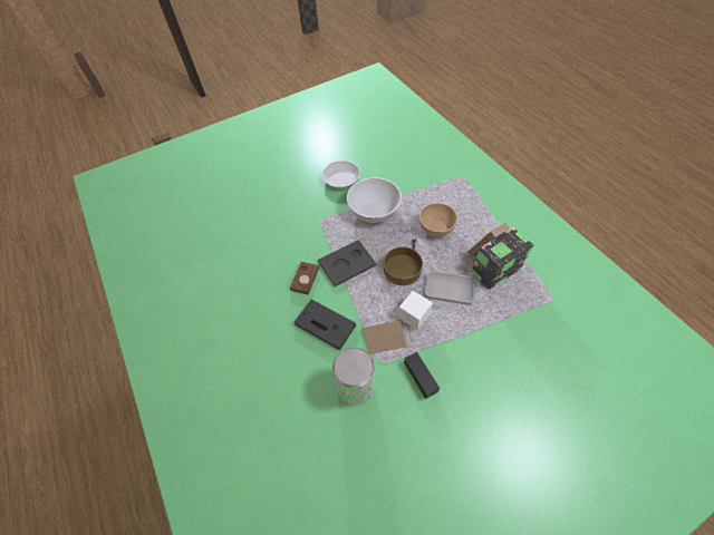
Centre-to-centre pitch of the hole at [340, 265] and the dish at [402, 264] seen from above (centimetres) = 14.3
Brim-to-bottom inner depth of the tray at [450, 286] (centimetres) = 0.8
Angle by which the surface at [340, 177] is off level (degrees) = 0
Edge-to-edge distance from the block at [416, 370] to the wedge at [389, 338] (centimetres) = 2.6
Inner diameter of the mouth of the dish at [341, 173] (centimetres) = 9.8
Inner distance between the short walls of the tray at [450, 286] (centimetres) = 10.0
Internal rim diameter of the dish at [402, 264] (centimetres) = 8.4
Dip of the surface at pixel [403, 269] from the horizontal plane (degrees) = 0
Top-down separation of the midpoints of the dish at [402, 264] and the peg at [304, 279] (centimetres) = 22.6
